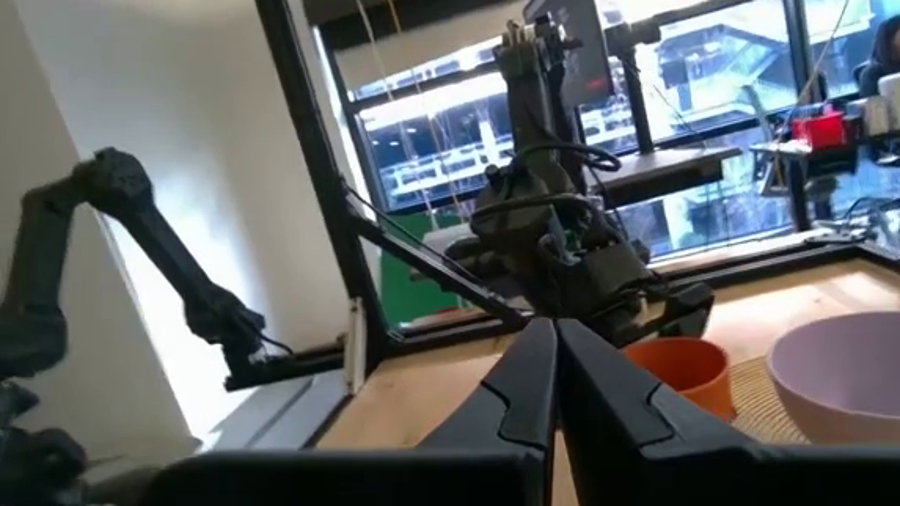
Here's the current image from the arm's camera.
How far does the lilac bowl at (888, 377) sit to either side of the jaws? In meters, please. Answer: 0.261 metres right
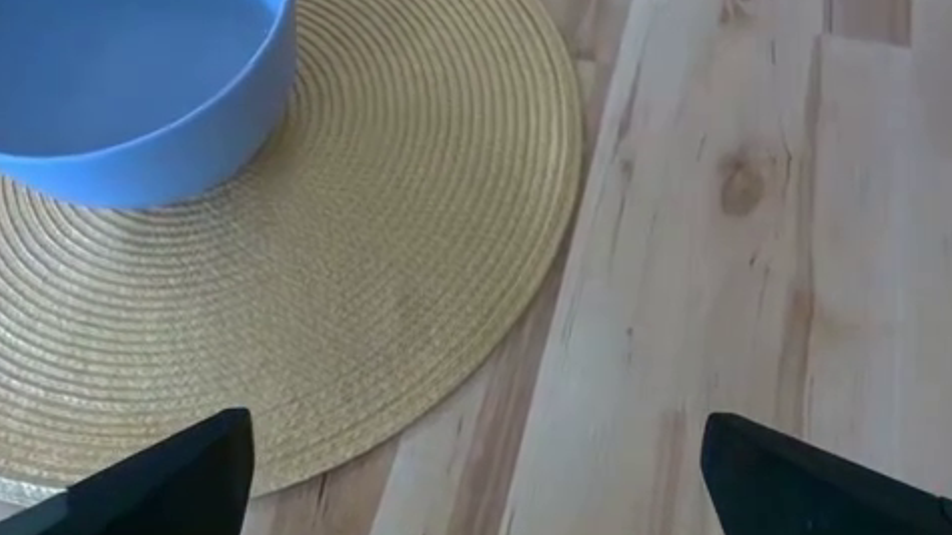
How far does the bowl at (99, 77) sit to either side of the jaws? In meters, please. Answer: 0.169 metres left
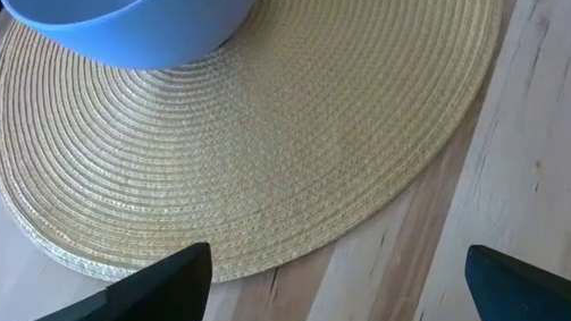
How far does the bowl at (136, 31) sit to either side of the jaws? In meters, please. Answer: 0.093 metres left
